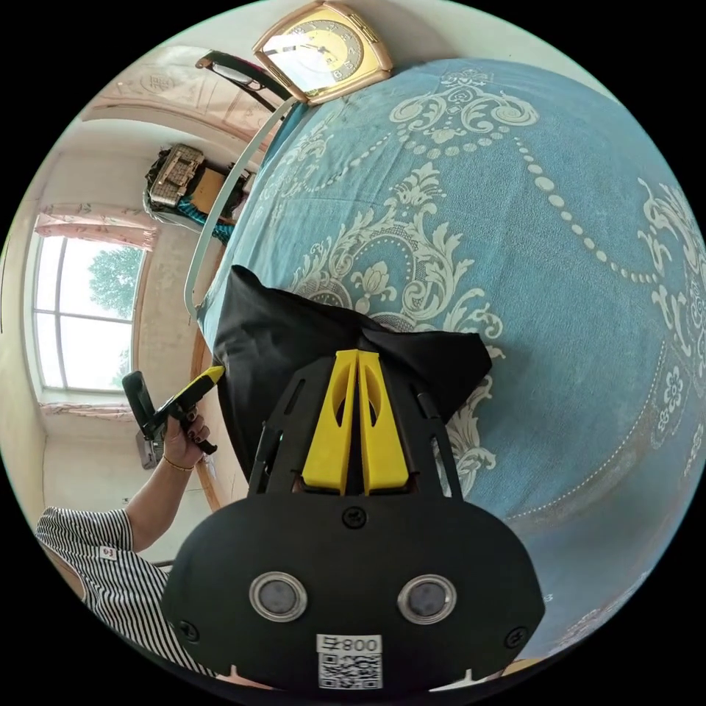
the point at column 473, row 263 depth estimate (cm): 12.8
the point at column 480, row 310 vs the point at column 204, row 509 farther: point at column 204, row 509
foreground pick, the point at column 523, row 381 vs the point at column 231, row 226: point at column 523, row 381
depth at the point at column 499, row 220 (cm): 11.2
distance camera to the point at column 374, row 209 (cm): 18.3
